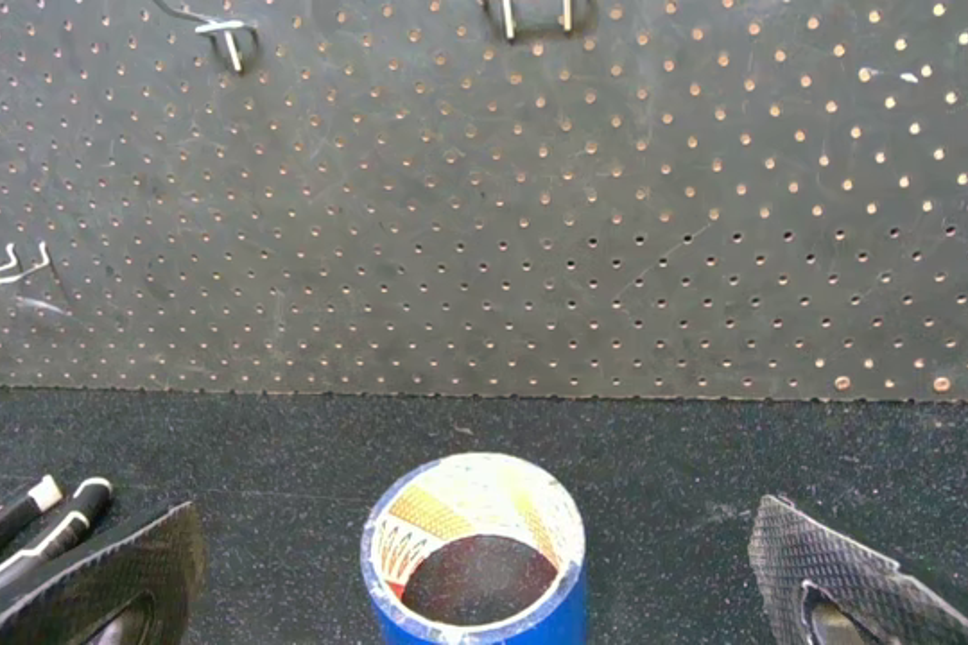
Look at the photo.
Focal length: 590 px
Suppose the image is mirrored so that its top and bottom trade places. Is the pegboard near 700,199 then on the right or left side?
(a) left
(b) right
=> b
As a diptych made by cutting this image in two, which panel shows the part of the pegboard near 700,199, left or right?
(a) left
(b) right
=> b
